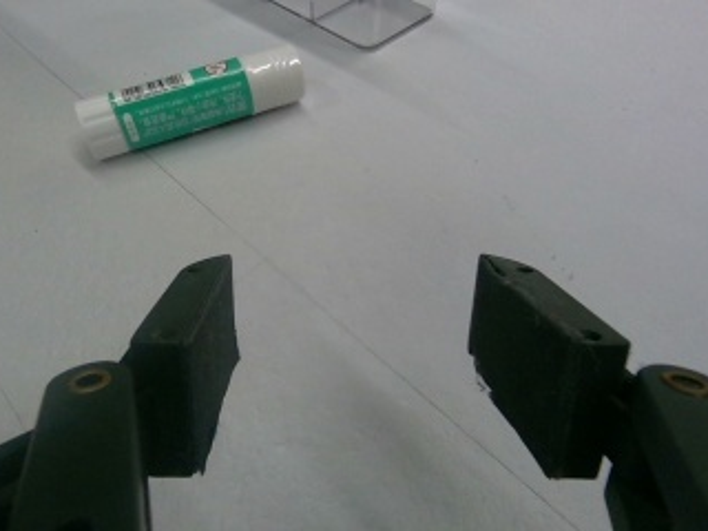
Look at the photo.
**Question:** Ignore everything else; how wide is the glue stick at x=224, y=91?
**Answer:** 24 mm

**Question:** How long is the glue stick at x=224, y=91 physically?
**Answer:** 95 mm

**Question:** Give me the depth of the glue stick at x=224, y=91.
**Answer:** 204 mm

